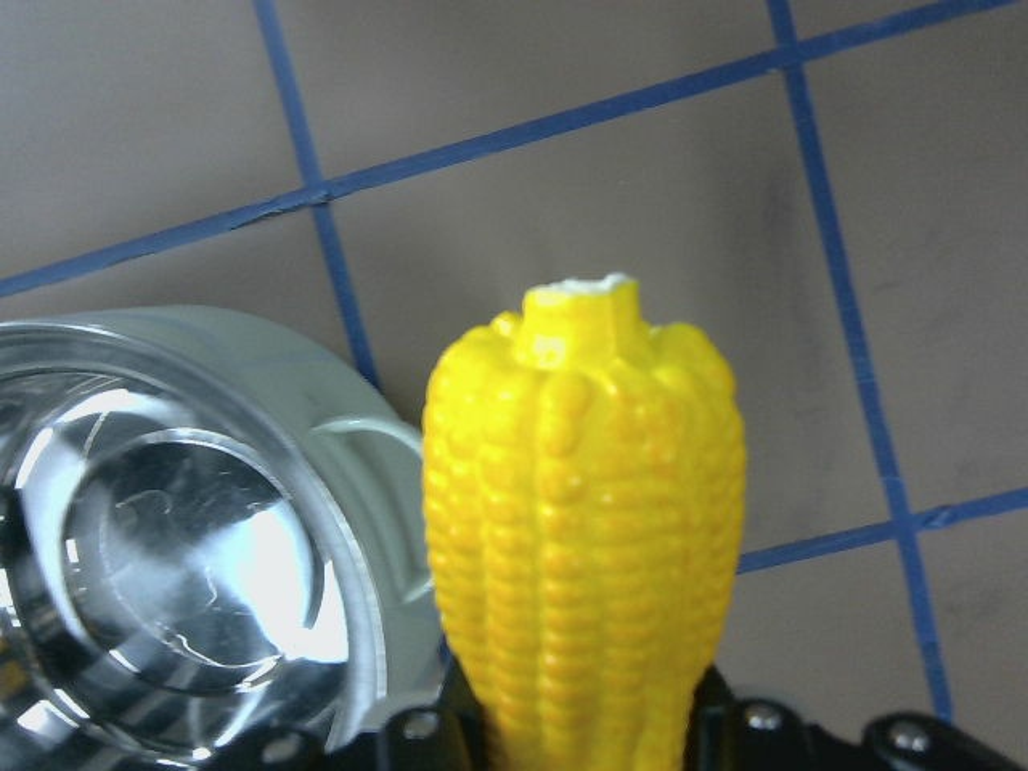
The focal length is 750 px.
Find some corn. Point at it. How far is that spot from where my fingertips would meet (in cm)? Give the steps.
Where the fingertips would meet: pixel (572, 656), depth: about 16.0 cm
Corn: pixel (587, 456), depth: about 9.6 cm
Ahead = object depth - fingertip depth = 9.6 - 16.0 = -6.4 cm
Right of the fingertips: about -0.3 cm
Down from the fingertips: about -4.9 cm
Straight-line distance = sqrt(ahead^2 + right^2 + down^2) = sqrt((-6.4)^2 + (-0.3)^2 + (-4.9)^2) = 8.1 cm
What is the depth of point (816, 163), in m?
0.355
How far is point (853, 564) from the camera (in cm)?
37.6
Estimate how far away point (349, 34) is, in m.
0.364
